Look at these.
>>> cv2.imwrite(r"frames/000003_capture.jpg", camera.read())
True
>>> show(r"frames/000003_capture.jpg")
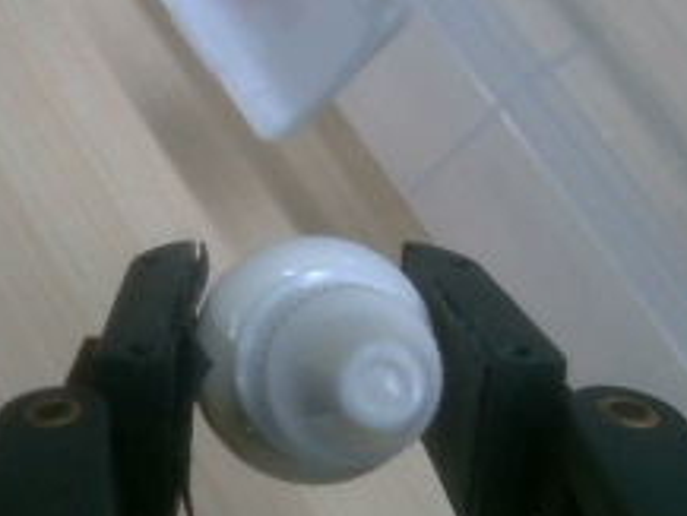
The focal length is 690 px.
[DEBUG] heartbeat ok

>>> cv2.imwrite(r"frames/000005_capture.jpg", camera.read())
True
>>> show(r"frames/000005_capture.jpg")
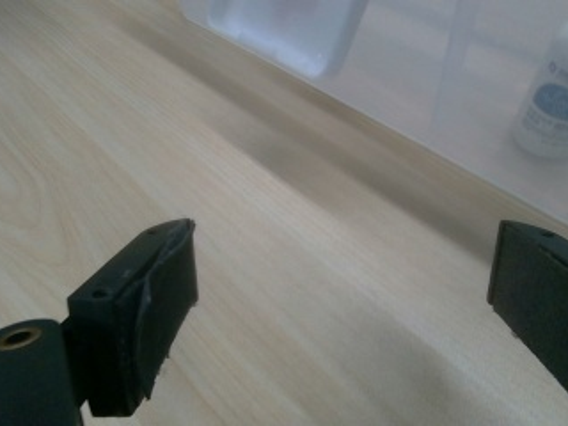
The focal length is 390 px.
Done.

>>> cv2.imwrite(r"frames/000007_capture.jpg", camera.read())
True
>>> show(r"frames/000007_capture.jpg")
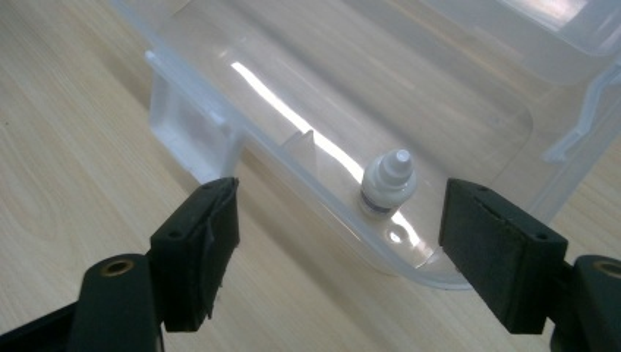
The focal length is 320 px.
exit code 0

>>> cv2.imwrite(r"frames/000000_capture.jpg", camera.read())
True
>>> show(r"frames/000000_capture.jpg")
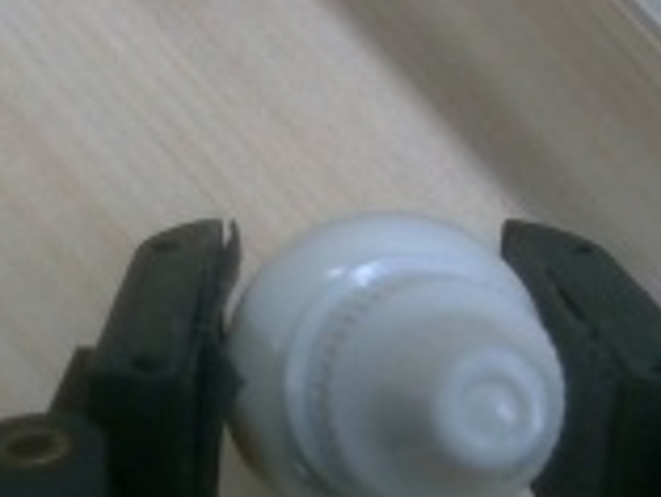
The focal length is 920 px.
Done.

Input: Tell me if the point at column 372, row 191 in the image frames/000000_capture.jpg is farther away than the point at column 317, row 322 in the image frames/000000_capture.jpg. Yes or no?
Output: yes
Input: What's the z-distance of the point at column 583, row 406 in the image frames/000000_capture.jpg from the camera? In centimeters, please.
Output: The camera is separated from the point at column 583, row 406 in the image frames/000000_capture.jpg by 8.2 cm.
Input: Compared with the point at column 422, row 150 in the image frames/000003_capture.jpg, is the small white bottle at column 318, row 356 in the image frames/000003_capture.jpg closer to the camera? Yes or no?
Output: yes
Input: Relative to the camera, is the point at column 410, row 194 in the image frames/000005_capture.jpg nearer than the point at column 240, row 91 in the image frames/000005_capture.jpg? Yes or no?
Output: yes
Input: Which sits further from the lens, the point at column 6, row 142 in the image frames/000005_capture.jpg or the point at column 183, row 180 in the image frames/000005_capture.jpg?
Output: When the point at column 183, row 180 in the image frames/000005_capture.jpg and the point at column 6, row 142 in the image frames/000005_capture.jpg are compared by camera distance, the farther is the point at column 6, row 142 in the image frames/000005_capture.jpg.
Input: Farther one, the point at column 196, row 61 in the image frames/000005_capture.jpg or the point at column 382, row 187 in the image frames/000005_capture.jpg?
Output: From the camera's viewpoint, the farther of the point at column 196, row 61 in the image frames/000005_capture.jpg and the point at column 382, row 187 in the image frames/000005_capture.jpg is the point at column 196, row 61 in the image frames/000005_capture.jpg.
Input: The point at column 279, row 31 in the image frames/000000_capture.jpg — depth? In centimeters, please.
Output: The picture puts the point at column 279, row 31 in the image frames/000000_capture.jpg at a depth of 13.6 cm.
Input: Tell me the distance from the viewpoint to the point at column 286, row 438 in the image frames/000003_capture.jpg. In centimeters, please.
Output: The point at column 286, row 438 in the image frames/000003_capture.jpg has a depth from the camera of 7.5 cm.
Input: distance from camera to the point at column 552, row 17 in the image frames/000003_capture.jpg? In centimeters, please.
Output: The point at column 552, row 17 in the image frames/000003_capture.jpg appears at a camera distance of 25.4 cm.
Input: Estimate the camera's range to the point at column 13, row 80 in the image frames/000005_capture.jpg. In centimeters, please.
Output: By my estimate, the point at column 13, row 80 in the image frames/000005_capture.jpg is 25.6 cm from the camera.
